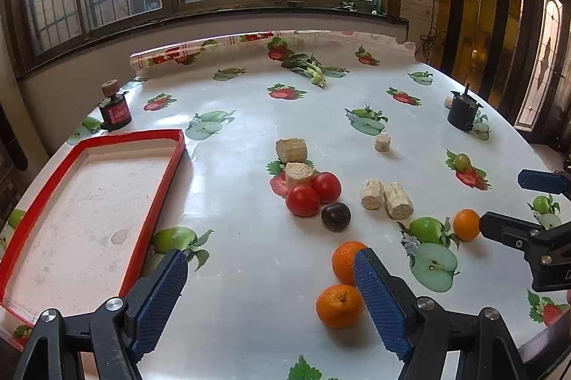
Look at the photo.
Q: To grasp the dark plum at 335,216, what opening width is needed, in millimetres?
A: 29
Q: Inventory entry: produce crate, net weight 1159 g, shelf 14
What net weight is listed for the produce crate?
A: 1159 g
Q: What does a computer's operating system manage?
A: Its hardware and running programs
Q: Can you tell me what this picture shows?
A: It shows my gripper over a table with a fruit-patterned cover, holding orange fruits, round red items, a dark round fruit, pale chunky pieces and a red-rimmed tray.
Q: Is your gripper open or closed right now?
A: My gripper is open, with its two fingers spread apart.
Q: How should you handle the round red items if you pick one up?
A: I should grip one gently and squeeze only lightly, so it doesn't get bruised or crushed.
